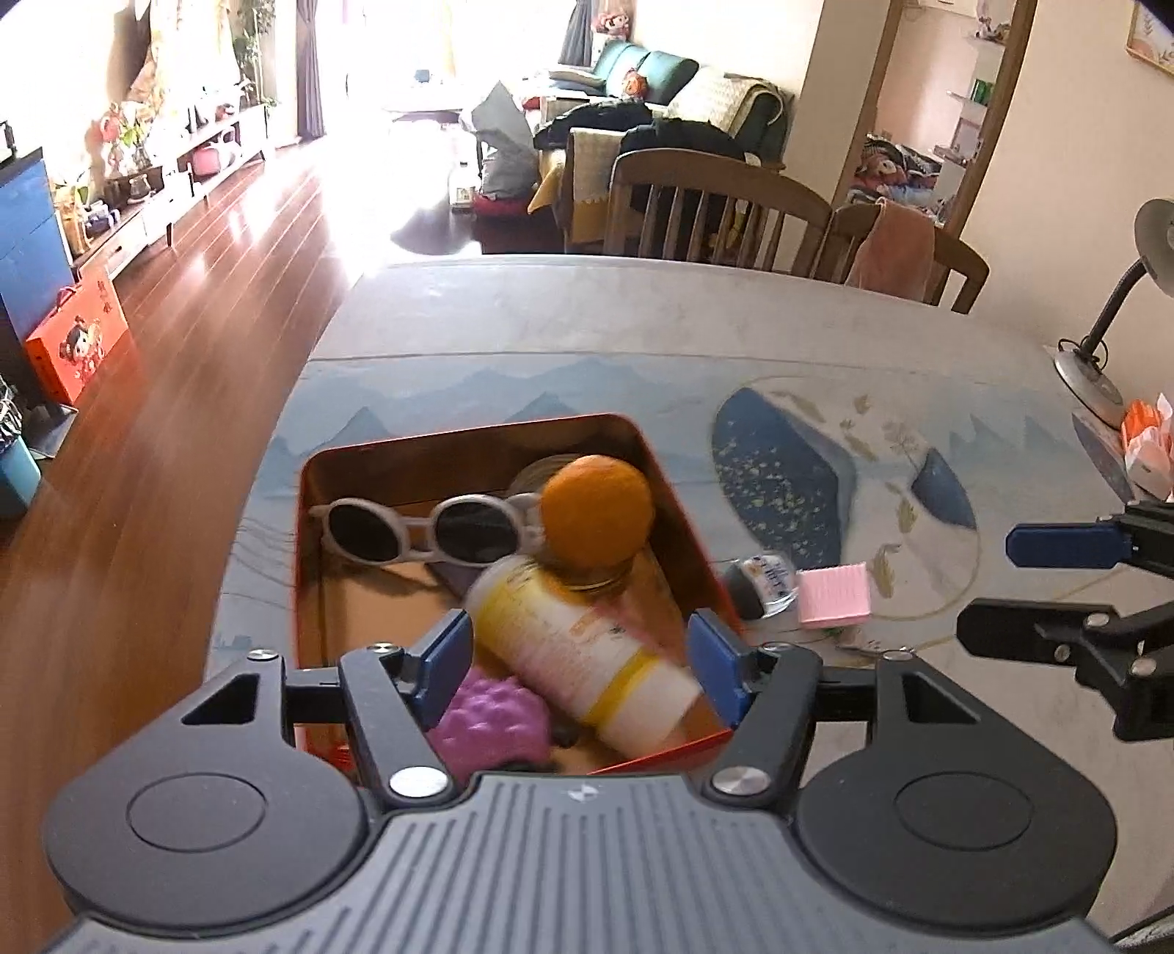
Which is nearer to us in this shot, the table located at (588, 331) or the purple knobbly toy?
The closer one is the purple knobbly toy.
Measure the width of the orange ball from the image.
Approximately 5.2 cm.
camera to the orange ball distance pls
Maybe 24.3 cm.
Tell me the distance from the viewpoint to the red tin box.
Roughly 29.9 cm.
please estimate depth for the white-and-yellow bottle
22.0 cm from the camera.
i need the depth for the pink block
Around 29.1 cm.
